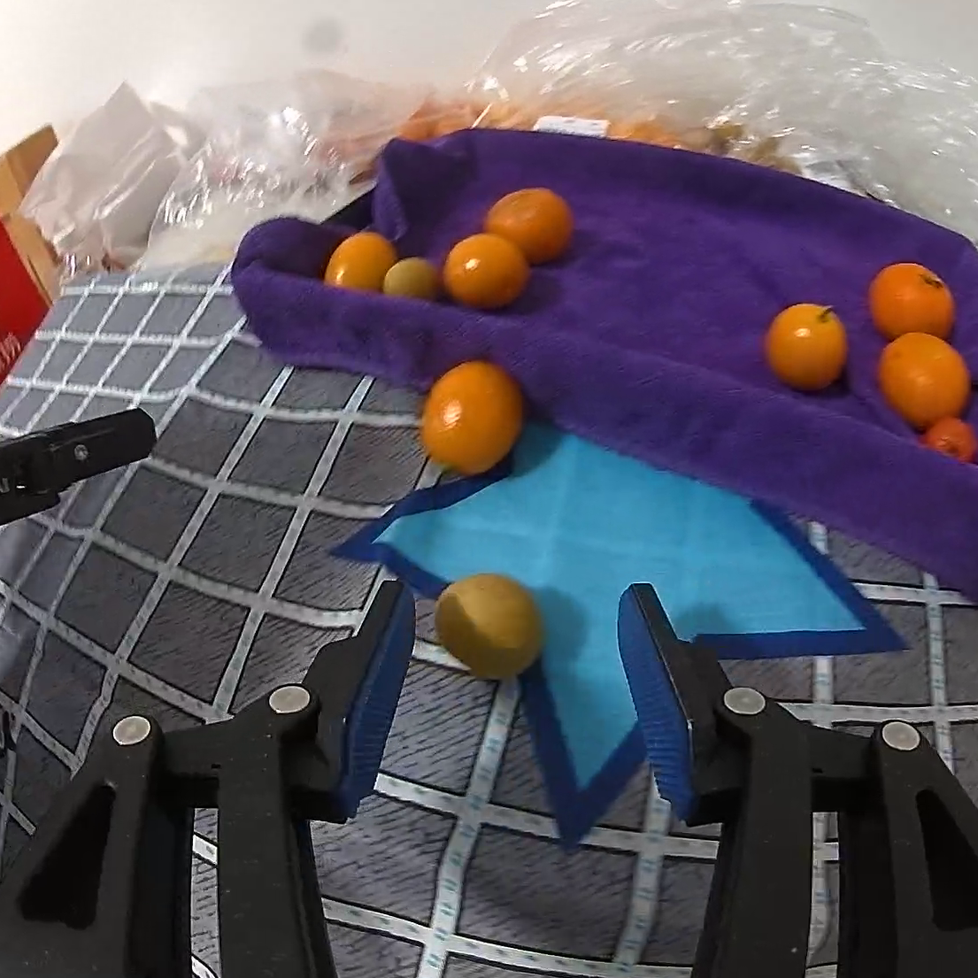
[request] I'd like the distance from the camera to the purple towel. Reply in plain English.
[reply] Looks like 25.7 cm.
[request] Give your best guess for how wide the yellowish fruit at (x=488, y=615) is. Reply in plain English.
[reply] roughly 2.7 cm
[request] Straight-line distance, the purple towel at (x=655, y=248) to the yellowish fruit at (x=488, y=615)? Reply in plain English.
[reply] That's roughly 21.0 cm.
